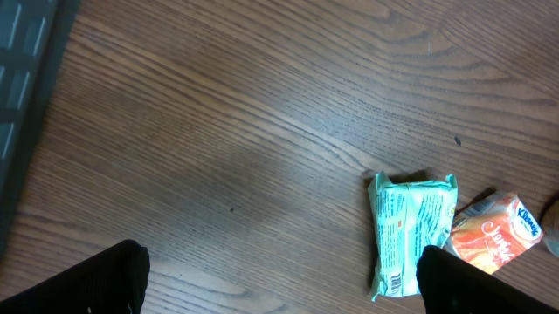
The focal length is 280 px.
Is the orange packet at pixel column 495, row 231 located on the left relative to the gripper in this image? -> no
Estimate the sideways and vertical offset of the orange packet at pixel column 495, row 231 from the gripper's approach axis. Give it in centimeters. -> right by 19.1, down by 9.6
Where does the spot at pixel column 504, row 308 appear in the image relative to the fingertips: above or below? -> below
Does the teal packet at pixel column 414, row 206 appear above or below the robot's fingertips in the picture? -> above
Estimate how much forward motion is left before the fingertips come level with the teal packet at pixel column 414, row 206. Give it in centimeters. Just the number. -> 12.6
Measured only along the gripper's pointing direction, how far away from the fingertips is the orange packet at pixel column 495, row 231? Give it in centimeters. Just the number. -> 12.4
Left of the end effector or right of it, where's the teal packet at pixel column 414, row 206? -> right
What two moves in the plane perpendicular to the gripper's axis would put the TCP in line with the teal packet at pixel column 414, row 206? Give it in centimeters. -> right by 11.4, down by 6.9
